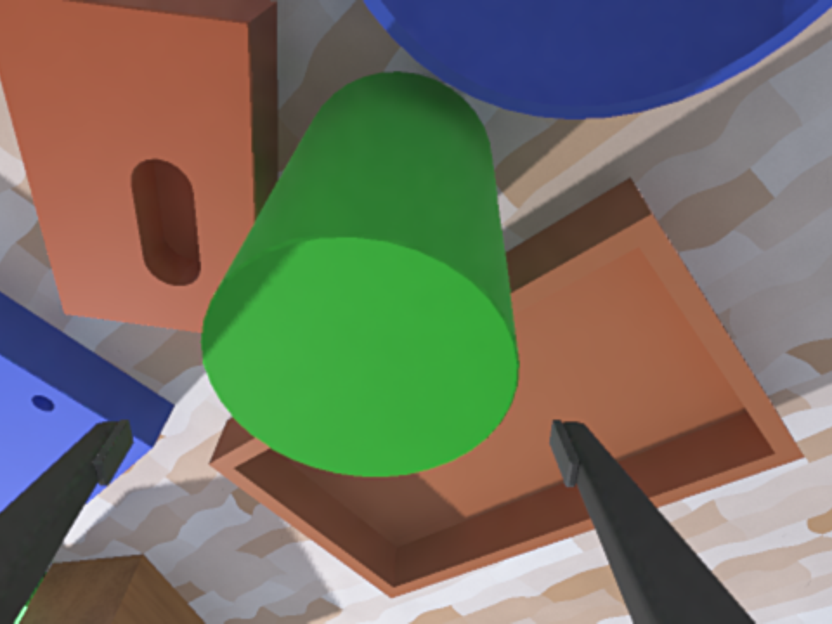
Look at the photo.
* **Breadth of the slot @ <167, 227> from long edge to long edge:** 1.7 cm
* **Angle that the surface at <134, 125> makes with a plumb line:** 90°
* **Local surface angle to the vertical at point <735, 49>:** 19°
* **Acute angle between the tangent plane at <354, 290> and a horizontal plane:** 0°
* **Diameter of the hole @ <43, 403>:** 0.8 cm
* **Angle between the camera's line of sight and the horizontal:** 54°
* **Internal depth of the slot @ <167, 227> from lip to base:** 1.5 cm
